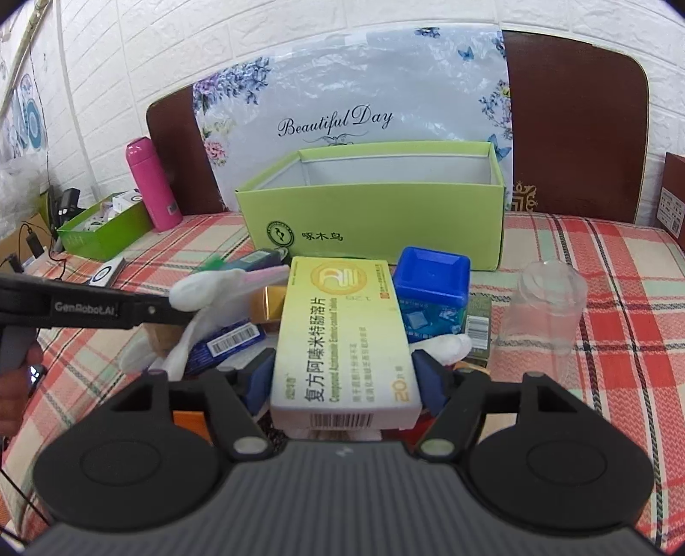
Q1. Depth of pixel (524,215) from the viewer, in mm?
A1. 368 mm

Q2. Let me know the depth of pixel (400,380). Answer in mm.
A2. 121 mm

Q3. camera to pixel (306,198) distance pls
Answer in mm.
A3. 307 mm

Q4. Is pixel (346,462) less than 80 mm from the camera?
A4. yes

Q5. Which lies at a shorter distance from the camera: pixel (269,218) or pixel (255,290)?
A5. pixel (255,290)

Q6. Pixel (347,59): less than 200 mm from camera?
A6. no

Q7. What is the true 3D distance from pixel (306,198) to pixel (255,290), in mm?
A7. 123 mm

